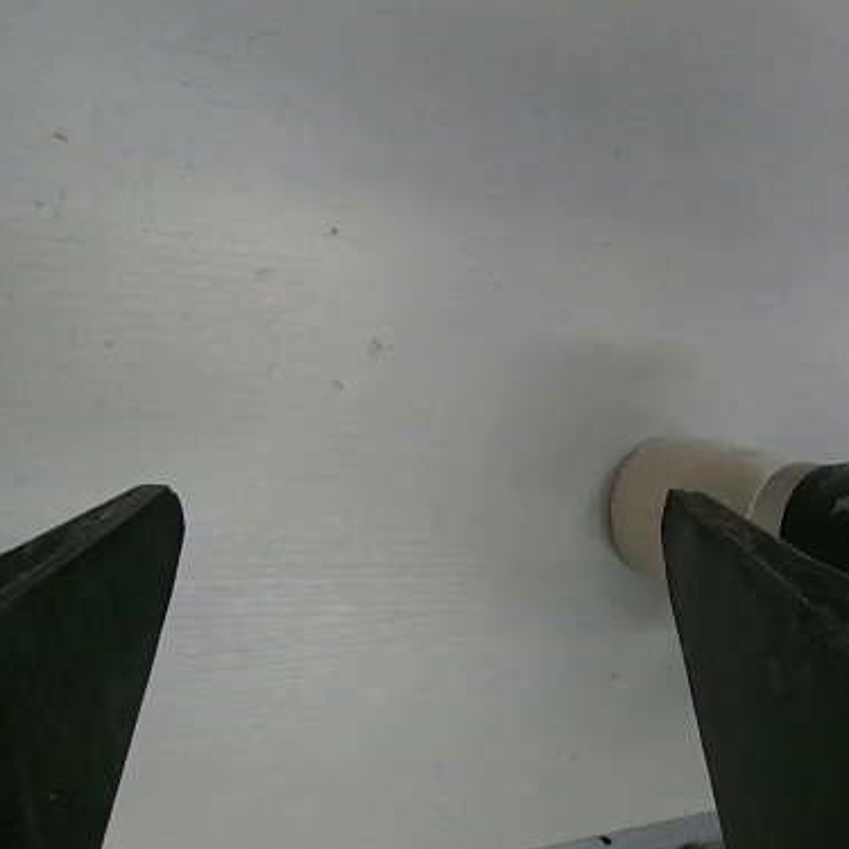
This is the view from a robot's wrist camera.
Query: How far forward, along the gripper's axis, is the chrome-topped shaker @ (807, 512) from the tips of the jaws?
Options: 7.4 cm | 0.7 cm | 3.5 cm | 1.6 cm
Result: 7.4 cm
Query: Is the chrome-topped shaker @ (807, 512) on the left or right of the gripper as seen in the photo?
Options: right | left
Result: right
